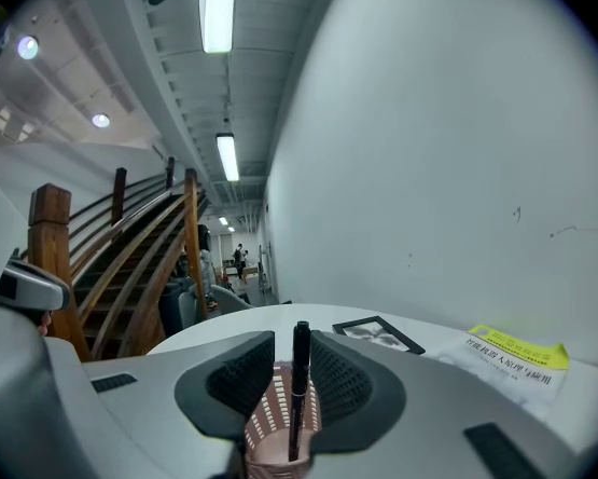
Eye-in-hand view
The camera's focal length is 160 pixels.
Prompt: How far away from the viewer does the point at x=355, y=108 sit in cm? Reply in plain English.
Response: Close to 52 centimetres.

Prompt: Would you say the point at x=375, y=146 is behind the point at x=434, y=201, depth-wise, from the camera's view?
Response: yes

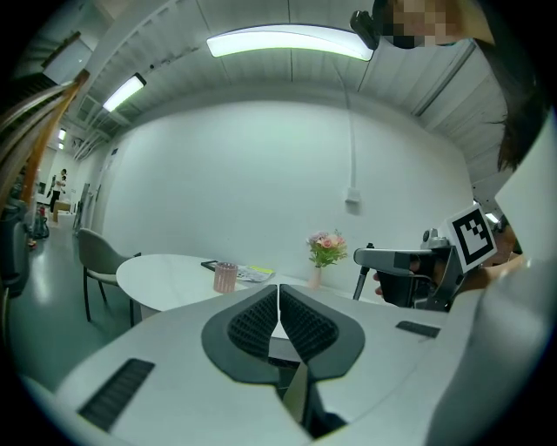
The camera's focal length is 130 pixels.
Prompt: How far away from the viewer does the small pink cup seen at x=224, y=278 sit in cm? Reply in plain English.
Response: Close to 43 centimetres.

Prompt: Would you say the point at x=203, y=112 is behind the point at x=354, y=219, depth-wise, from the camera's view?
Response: yes

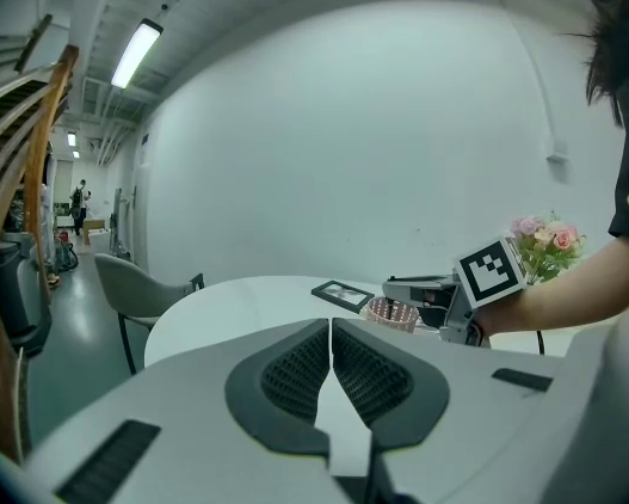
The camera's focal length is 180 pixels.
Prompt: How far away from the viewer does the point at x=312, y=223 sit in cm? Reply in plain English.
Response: Close to 74 centimetres.

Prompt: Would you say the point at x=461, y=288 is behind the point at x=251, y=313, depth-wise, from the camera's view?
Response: no

